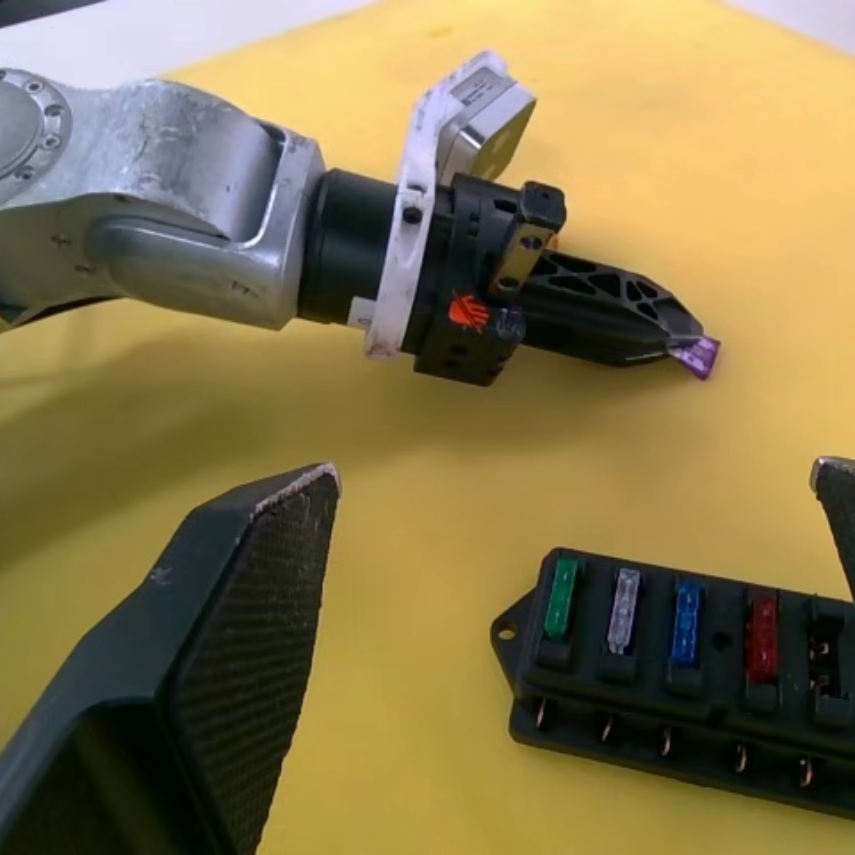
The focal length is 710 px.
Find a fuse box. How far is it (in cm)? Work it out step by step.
Pixel: (716, 688)
Opposite edges: (686, 781), (732, 581)
Size in the image = √((732 − 686)² + (781 − 581)²) = 205 px
Actual size ≈ 4.9 cm
Depth = focal length × actual size ÷ size in the image = 710 × 4.9 ÷ 205 = 17.0 cm
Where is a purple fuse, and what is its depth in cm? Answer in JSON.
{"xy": [697, 357], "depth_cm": 25.8}
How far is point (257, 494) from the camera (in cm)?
8.1
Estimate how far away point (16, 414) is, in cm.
24.9
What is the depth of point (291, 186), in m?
0.22
